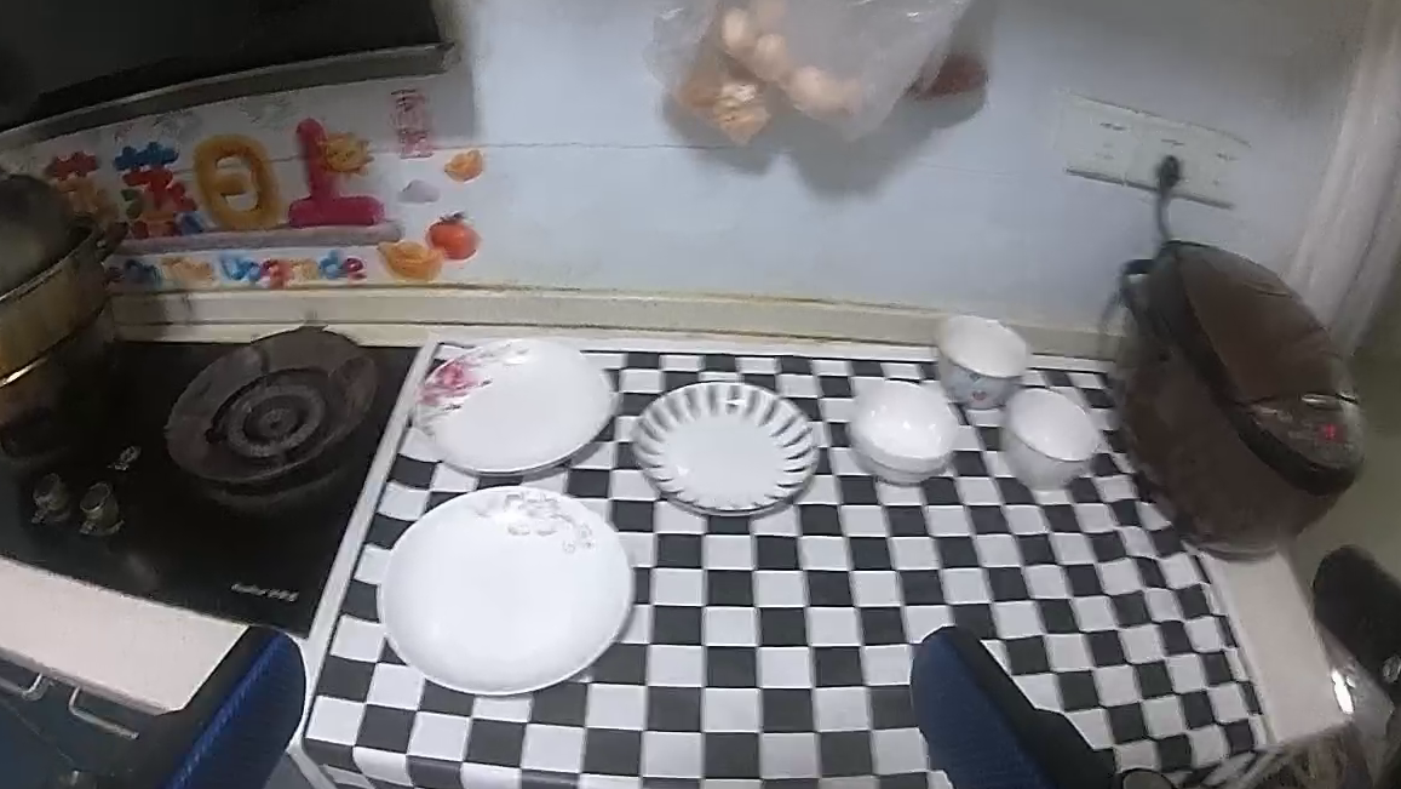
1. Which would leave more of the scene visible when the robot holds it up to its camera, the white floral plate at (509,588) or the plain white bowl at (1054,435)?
The plain white bowl.
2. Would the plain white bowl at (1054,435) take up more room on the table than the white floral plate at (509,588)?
No.
